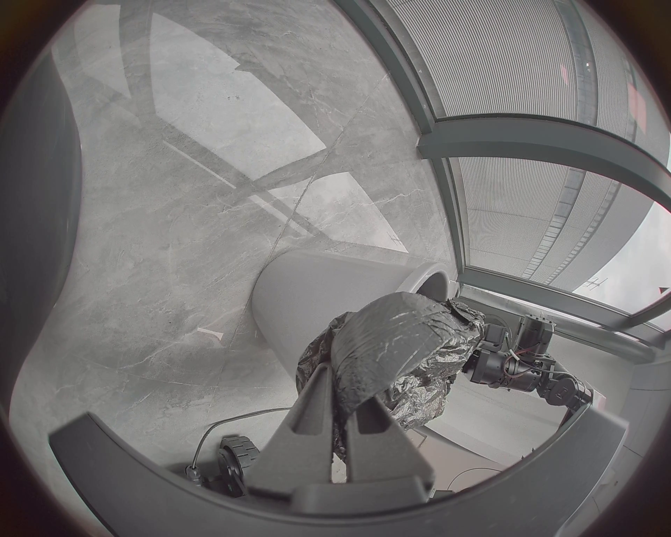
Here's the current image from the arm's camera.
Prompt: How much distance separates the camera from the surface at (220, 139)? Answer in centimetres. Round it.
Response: Roughly 19 centimetres

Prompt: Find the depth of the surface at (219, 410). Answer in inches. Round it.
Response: Roughly 11 inches

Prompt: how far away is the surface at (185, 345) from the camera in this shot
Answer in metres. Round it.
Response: Roughly 0.22 metres

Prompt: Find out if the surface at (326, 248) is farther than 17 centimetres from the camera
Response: Yes

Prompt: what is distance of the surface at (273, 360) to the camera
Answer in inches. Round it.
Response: Roughly 13 inches

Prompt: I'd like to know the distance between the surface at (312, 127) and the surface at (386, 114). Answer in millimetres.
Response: Roughly 267 millimetres

